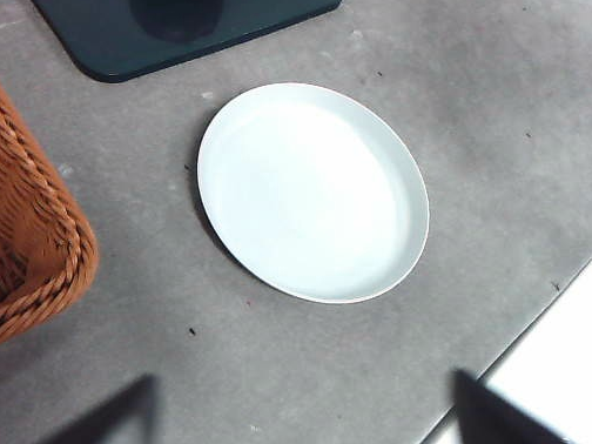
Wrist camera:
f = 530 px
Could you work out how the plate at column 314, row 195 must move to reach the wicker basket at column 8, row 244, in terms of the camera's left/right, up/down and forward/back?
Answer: Left: 7.1 inches; down: 1.6 inches; back: 4.0 inches.
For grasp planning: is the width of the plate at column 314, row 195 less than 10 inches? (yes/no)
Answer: Yes.
